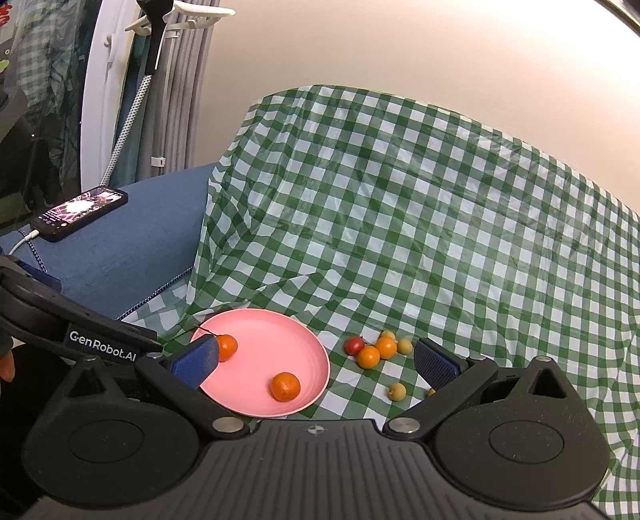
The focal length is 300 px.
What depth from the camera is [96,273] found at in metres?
0.305

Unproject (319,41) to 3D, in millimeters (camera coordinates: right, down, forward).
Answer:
(8, -711, 744)

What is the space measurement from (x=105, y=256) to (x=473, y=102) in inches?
36.33

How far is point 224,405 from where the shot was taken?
1.041 feet

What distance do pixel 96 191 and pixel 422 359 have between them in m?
0.501

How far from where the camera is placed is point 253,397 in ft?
1.171

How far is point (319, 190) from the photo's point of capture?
68.6cm

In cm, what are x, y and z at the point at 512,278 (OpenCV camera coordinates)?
(45.6, 2.5, 59.4)

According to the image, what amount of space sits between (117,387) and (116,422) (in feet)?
0.060

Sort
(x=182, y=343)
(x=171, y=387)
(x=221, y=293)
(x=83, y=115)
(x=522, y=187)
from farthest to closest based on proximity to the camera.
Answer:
(x=83, y=115)
(x=522, y=187)
(x=221, y=293)
(x=182, y=343)
(x=171, y=387)

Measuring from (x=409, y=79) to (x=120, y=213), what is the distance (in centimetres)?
80.1

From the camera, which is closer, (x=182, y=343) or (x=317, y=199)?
(x=182, y=343)

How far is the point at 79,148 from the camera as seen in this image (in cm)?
78.1

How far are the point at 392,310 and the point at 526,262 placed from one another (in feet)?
1.192

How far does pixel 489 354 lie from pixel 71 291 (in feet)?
2.310

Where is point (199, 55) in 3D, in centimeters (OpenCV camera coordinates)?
(-42.5, -76.8, 81.9)

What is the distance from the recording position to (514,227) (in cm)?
61.3

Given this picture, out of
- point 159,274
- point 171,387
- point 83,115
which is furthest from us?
point 83,115

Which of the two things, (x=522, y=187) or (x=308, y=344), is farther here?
(x=522, y=187)

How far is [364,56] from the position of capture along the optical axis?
72.5 centimetres

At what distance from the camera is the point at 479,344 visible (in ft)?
1.759

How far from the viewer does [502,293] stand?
592 mm

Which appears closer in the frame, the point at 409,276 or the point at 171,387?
the point at 171,387
